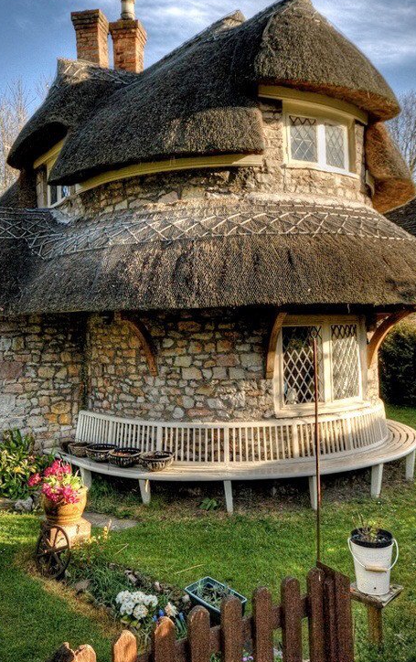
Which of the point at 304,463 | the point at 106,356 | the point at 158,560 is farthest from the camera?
the point at 106,356

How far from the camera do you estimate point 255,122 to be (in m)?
7.50

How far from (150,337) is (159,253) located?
4.50 ft

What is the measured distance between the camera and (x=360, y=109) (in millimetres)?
8656

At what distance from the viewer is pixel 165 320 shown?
24.8 feet

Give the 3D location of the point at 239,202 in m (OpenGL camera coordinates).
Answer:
(0.47, 1.93, -7.64)

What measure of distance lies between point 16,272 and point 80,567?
524cm

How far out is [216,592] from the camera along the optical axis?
14.1ft

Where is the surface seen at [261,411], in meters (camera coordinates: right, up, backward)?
(0.78, -1.18, -7.34)

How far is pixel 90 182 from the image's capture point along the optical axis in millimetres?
8945

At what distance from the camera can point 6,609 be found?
4.63m

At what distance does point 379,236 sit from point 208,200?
261 centimetres

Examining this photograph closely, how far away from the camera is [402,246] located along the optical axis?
24.9ft

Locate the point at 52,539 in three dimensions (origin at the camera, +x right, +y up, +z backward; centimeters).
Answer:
(-170, -227, -549)

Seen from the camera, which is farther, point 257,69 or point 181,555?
point 257,69

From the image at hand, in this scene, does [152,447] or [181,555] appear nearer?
[181,555]

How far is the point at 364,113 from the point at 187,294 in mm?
5023

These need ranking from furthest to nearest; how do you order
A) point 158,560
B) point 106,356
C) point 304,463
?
1. point 106,356
2. point 304,463
3. point 158,560

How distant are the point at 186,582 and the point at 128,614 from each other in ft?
2.80

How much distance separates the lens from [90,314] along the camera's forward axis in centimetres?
877

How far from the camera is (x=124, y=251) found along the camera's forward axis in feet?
23.7

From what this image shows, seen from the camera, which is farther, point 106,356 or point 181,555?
point 106,356

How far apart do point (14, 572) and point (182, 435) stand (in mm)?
2783
